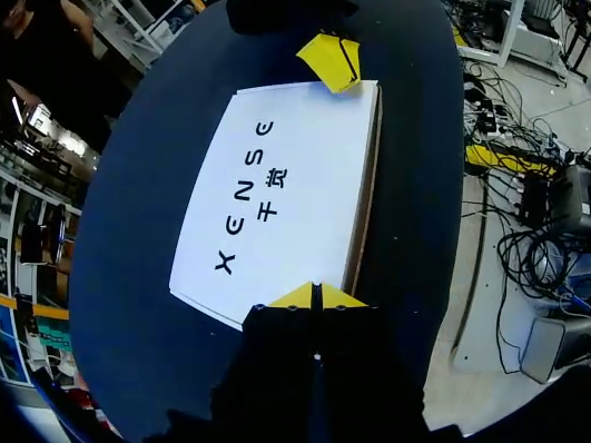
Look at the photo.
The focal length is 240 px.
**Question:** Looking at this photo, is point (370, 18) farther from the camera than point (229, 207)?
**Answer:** Yes

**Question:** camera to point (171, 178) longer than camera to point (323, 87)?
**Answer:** Yes

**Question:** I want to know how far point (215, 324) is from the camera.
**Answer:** ~196 mm

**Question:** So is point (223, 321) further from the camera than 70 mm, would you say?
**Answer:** Yes

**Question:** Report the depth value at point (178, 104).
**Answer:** ~313 mm

